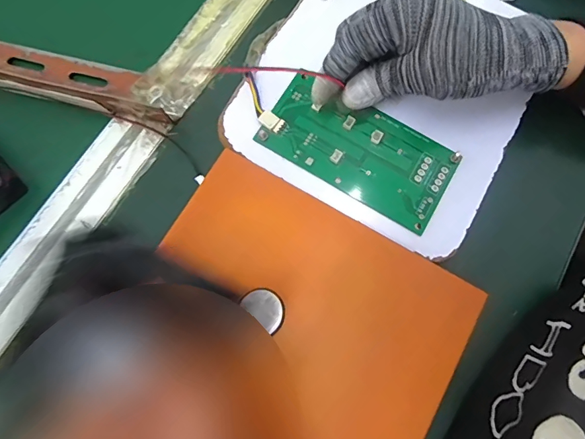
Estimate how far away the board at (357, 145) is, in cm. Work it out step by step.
Edges: (275, 104), (441, 197)
Actual size ≈ 13.4 cm
Apparent size = √((441 − 275)² + (197 − 104)²) = 190 px
Focal length ≈ 430 px
Distance from the camera = focal length × actual size ÷ apparent size = 430 × 13.4 ÷ 190 = 30.3 cm
